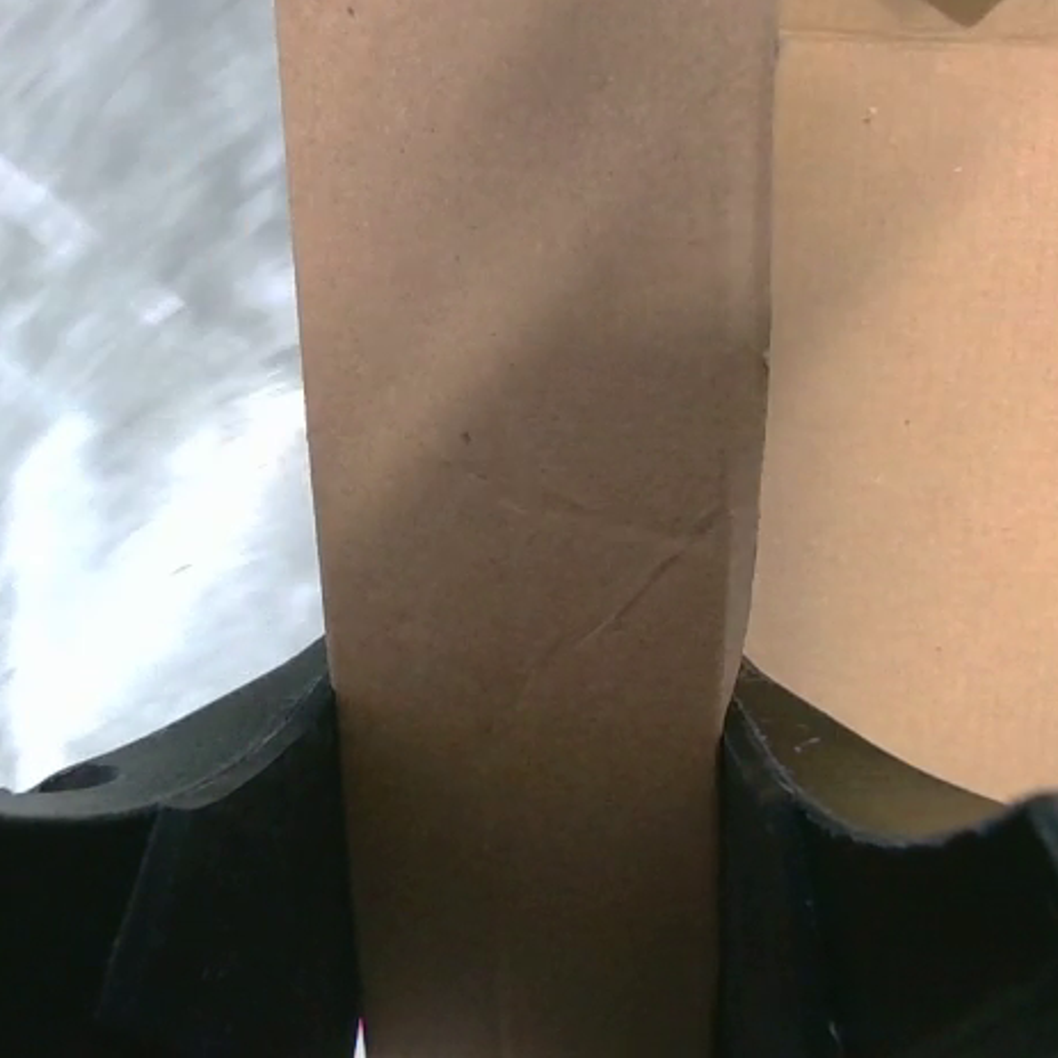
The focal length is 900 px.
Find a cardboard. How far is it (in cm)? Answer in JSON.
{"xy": [529, 145], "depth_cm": 8.1}
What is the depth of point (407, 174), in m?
0.084
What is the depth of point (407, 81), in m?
0.082
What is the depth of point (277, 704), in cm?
9.7
